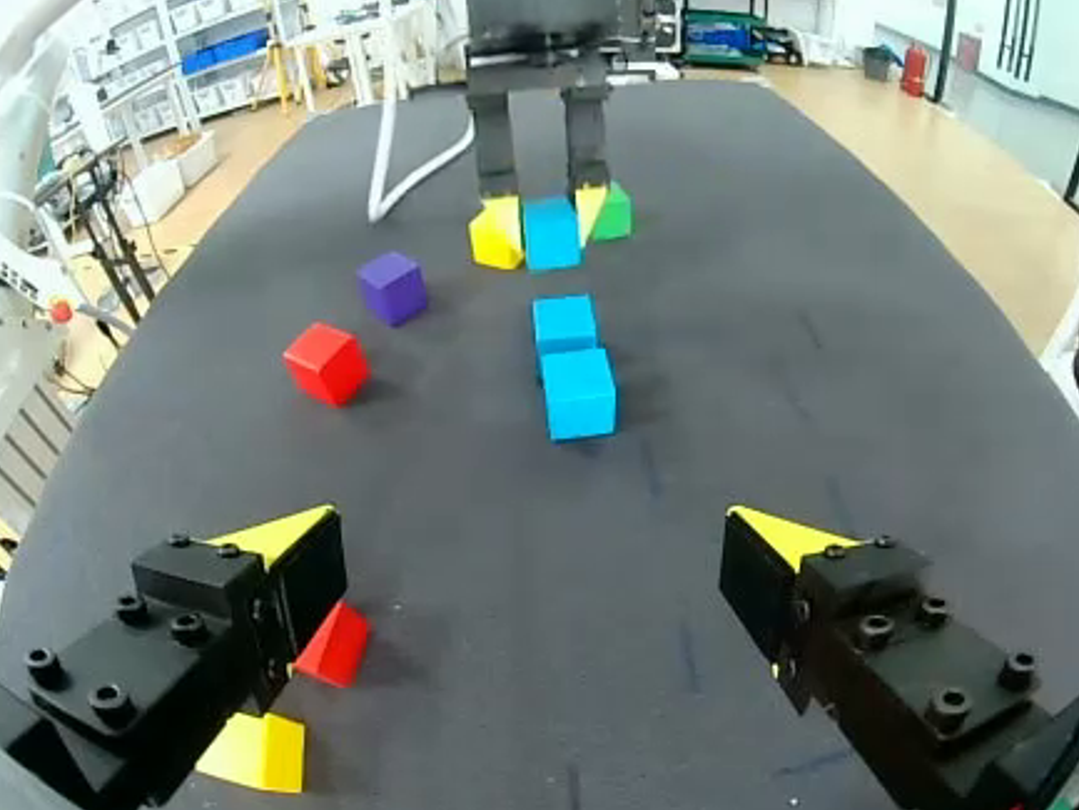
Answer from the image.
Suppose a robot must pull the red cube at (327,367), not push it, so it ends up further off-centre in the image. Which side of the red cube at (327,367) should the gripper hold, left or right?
Left.
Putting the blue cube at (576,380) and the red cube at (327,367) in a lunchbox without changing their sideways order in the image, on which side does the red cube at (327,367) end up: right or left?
Left.
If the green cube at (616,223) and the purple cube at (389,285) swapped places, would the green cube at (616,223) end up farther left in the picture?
Yes.
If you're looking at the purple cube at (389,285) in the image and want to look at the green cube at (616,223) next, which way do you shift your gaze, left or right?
Right.
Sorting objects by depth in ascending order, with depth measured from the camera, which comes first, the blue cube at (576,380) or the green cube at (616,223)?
The blue cube.
